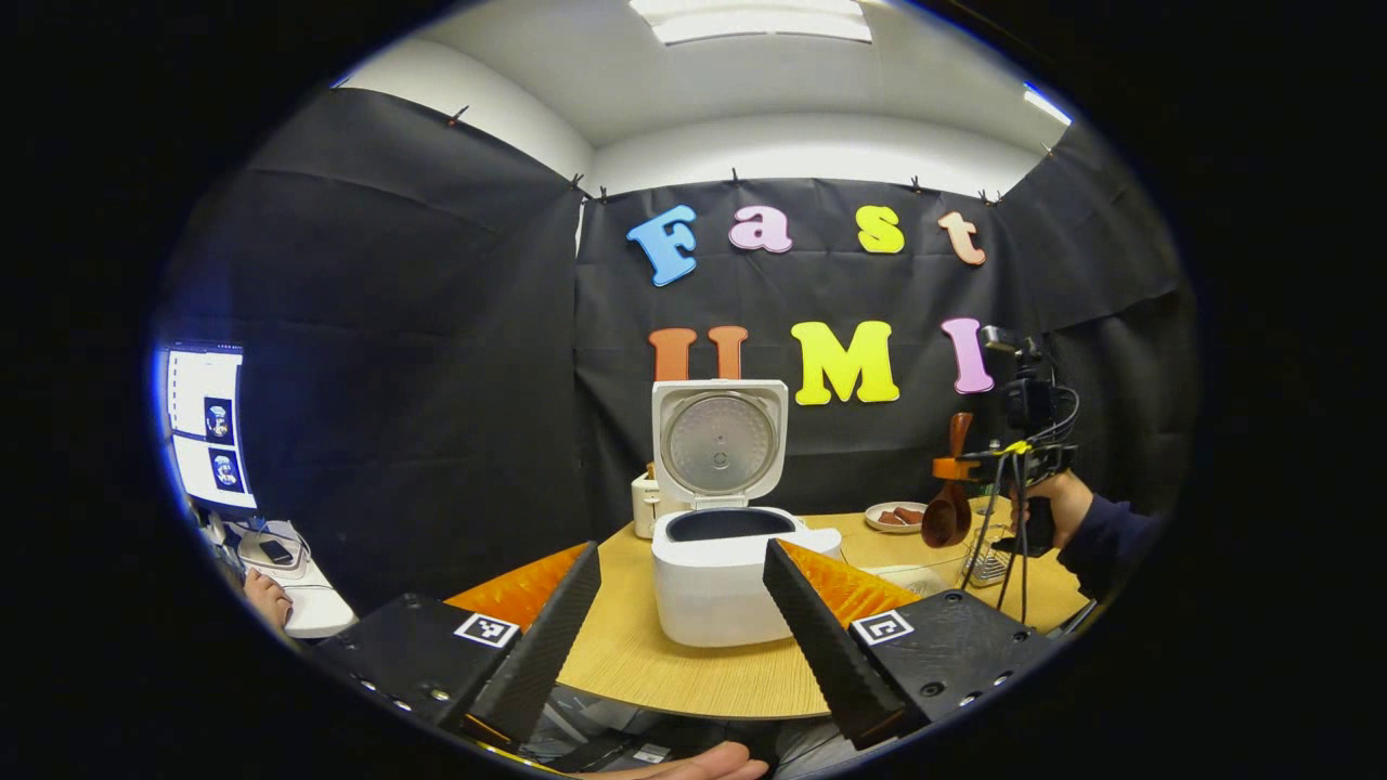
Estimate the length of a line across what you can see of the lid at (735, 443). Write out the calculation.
Physical size ~ 21.5 cm
Edges: (653, 443), (783, 443)
Size in the image = 783 - 653 = 130 px
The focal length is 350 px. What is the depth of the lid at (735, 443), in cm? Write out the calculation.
Depth = focal length * physical size / size in the image = 350 * 21.5 / 130 = 57.9 cm
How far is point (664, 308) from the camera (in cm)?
106.9
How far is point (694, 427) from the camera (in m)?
0.553
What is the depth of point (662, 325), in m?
1.064
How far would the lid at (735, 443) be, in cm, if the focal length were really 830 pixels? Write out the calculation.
Depth = focal length * physical size / size in the image = 830 * 21.5 / 130 = 137.3 cm
